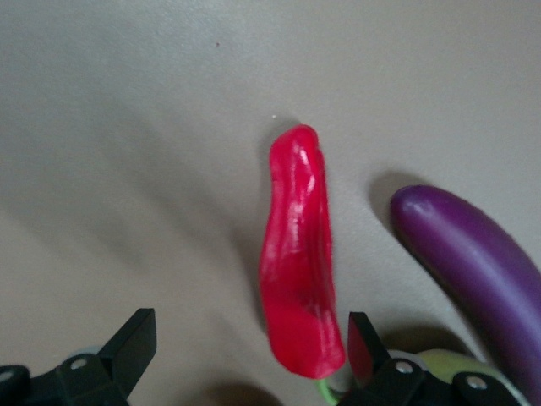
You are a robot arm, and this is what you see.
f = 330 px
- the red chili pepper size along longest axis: 4.9 in
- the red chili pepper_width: 1.4 in
